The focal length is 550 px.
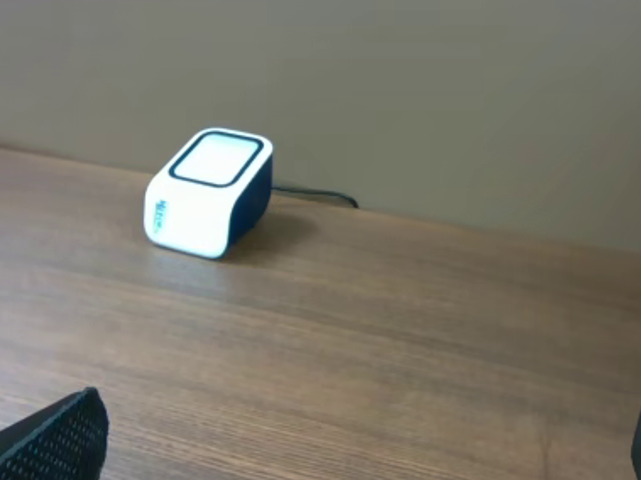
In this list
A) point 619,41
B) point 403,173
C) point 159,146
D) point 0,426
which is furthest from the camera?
point 159,146

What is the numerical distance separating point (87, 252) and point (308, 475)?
31.9 cm

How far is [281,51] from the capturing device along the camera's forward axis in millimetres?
591

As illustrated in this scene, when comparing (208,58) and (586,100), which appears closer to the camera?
(586,100)

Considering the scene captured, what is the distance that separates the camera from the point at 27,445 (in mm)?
79

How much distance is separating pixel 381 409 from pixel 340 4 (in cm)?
40.0

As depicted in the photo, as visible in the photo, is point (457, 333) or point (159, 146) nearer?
point (457, 333)

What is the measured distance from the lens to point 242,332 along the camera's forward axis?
0.429 m

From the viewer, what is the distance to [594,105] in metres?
0.524

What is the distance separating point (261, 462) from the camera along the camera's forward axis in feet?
1.057

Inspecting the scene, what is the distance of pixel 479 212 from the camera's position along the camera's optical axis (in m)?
0.612

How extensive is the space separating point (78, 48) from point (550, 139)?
1.790ft

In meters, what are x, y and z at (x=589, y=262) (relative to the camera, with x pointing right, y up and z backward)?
(0.286, -0.024, -0.558)

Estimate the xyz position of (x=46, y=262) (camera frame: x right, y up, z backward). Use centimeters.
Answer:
(-23.8, -1.9, -50.3)

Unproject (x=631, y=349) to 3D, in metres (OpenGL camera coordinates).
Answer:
(0.256, -0.090, -0.431)

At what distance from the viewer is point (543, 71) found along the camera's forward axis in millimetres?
523

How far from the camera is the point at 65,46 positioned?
0.662 m

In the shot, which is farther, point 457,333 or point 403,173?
point 403,173

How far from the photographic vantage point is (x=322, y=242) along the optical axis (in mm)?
567

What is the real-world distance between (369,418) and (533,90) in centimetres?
37.1

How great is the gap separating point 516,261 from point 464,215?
0.091m

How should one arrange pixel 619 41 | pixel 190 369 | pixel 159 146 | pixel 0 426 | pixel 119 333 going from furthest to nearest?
pixel 159 146
pixel 619 41
pixel 119 333
pixel 190 369
pixel 0 426

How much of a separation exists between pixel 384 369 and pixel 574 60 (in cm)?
35.5
